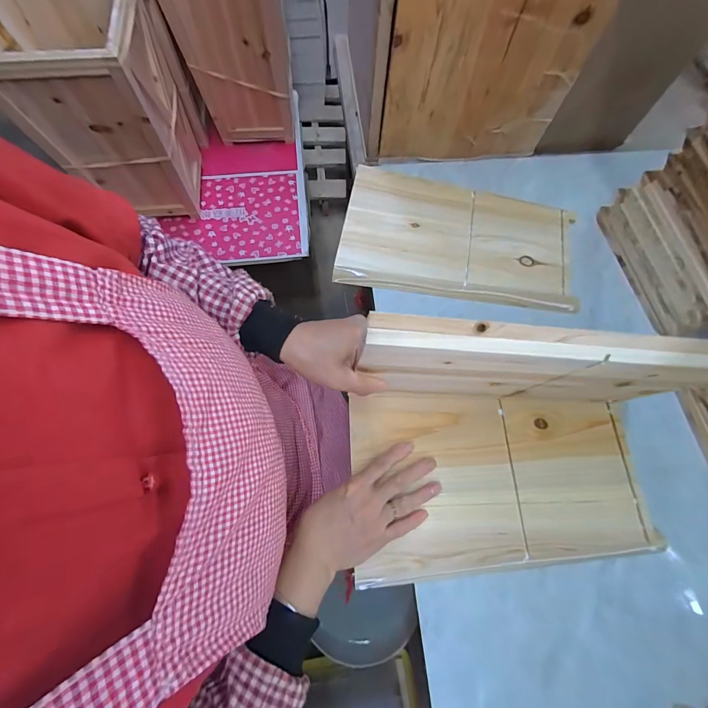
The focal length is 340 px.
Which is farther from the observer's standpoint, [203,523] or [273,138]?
[273,138]

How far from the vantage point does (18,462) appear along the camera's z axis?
5.29 inches

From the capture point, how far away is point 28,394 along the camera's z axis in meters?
0.14

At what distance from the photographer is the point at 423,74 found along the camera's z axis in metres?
0.48

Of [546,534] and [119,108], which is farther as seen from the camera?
[119,108]

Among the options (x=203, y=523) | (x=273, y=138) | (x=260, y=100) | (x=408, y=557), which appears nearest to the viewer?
(x=203, y=523)

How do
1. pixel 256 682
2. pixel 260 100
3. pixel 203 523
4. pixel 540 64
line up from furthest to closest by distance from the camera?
pixel 260 100 → pixel 540 64 → pixel 256 682 → pixel 203 523

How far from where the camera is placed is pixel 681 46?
49.2 cm

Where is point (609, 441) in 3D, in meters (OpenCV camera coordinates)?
(0.333, 0.115, 0.437)

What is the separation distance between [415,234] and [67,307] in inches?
18.51

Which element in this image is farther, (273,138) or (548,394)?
(273,138)

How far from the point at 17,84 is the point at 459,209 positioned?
754 millimetres

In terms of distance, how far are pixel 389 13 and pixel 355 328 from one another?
0.41 m

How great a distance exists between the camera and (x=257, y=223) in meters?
0.89

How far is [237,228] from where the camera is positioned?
0.88 m

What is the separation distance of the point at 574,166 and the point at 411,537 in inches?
26.93

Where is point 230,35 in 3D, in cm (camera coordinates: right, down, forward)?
(-27.0, -69.4, 73.1)

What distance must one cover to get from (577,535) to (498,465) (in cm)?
11.4

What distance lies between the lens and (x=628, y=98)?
0.56 m

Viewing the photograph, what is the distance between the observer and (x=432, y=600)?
387 mm

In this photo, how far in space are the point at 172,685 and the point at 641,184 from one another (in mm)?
733

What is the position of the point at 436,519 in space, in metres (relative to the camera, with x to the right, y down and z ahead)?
(0.099, 0.197, 0.399)

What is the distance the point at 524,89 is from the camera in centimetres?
51.4
